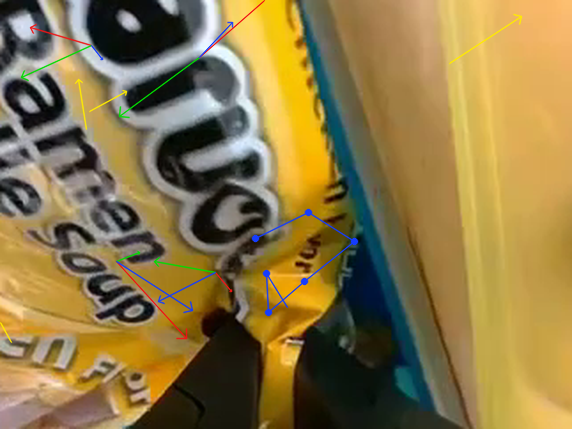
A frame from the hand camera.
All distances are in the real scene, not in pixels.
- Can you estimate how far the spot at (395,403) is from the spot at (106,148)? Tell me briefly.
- Close to 5 centimeters.
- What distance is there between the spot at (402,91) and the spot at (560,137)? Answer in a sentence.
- The distance is about 3 centimeters.
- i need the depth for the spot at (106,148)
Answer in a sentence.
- It's about 8 centimeters away.
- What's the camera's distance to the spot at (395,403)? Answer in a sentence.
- I'd say 7 centimeters.
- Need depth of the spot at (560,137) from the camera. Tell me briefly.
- Maybe 13 centimeters.
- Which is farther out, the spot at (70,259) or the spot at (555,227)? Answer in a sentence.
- That would be the spot at (555,227).
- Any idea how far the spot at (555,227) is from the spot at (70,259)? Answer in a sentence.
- My estimate is 10 centimeters.
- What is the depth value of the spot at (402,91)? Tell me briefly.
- Somewhere near 13 centimeters.
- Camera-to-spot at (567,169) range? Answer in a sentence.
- It's 13 centimeters away.
